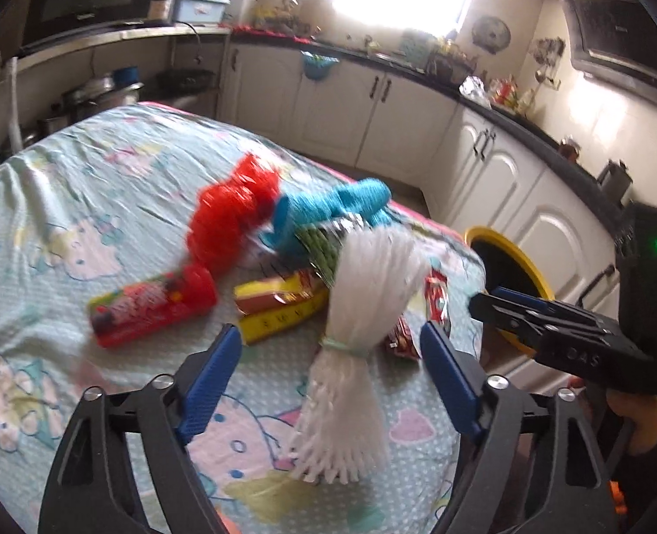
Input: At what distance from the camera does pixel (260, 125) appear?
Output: 1347 mm
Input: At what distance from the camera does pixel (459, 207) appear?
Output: 1030 mm
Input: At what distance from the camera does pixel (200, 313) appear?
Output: 171 mm
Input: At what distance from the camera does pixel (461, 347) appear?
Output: 213 mm
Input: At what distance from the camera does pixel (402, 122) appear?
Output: 1246 mm
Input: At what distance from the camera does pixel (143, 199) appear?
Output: 229 mm
